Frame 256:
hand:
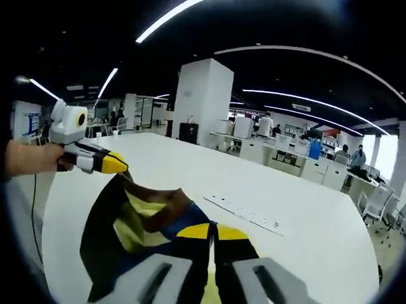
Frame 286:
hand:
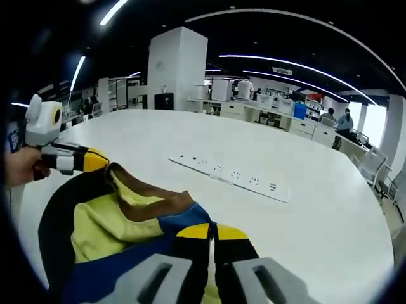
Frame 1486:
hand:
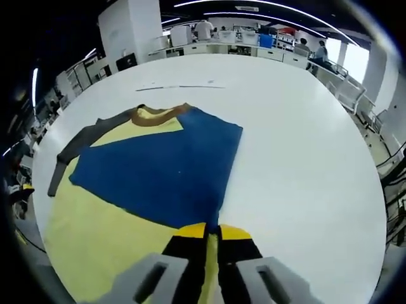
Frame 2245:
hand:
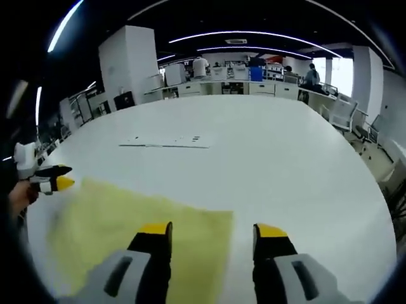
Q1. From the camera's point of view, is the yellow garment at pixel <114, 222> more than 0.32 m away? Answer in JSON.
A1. {"answer": false}

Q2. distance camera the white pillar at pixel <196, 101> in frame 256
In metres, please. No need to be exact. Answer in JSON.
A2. {"answer_m": 2.7}

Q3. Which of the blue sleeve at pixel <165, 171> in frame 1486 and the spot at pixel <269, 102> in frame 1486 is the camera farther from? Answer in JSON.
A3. {"answer": "spot at pixel <269, 102> in frame 1486"}

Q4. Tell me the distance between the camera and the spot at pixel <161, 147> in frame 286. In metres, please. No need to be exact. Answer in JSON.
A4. {"answer_m": 0.4}

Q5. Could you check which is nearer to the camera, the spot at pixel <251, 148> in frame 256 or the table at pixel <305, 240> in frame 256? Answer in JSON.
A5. {"answer": "table at pixel <305, 240> in frame 256"}

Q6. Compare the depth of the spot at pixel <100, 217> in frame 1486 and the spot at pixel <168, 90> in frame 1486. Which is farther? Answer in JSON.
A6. {"answer": "spot at pixel <168, 90> in frame 1486"}

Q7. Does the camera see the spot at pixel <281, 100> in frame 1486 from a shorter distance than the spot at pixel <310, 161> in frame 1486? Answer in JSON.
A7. {"answer": false}

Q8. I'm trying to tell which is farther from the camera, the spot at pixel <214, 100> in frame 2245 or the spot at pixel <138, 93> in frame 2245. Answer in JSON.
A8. {"answer": "spot at pixel <138, 93> in frame 2245"}

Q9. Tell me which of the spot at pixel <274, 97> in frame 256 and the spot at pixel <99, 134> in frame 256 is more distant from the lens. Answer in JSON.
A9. {"answer": "spot at pixel <274, 97> in frame 256"}

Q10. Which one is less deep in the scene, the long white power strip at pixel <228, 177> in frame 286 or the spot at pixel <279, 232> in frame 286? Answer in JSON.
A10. {"answer": "spot at pixel <279, 232> in frame 286"}

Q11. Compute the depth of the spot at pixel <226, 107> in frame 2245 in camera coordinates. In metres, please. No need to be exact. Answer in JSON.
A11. {"answer_m": 0.5}

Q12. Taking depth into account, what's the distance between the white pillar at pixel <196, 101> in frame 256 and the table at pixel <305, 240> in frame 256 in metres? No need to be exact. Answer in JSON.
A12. {"answer_m": 3.0}

